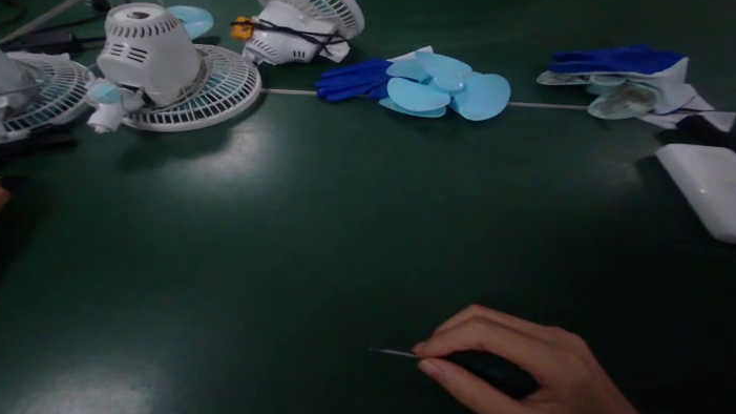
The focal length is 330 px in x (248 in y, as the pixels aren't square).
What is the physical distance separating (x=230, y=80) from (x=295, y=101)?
9.7 centimetres

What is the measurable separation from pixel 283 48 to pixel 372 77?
0.490 ft

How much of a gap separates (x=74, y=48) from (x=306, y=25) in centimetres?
43.1

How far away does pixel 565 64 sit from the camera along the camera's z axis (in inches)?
19.84

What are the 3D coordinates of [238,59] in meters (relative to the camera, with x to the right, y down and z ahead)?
(-0.195, -0.292, 0.426)

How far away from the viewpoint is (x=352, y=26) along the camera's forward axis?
449 mm

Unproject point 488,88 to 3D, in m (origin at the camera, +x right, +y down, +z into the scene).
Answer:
(0.165, -0.220, 0.447)

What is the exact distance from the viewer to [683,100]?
0.493m

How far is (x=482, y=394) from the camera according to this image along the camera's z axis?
232 millimetres

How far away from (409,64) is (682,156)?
1.205 feet

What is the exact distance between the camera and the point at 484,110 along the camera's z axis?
439mm

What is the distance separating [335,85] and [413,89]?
0.380 feet

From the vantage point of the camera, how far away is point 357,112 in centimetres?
44.2

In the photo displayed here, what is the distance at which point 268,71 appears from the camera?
0.474 metres

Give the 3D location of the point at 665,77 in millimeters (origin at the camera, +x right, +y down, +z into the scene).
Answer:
(398, -236, 459)

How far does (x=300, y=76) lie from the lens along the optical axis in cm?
46.7

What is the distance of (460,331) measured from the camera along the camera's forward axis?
241 millimetres
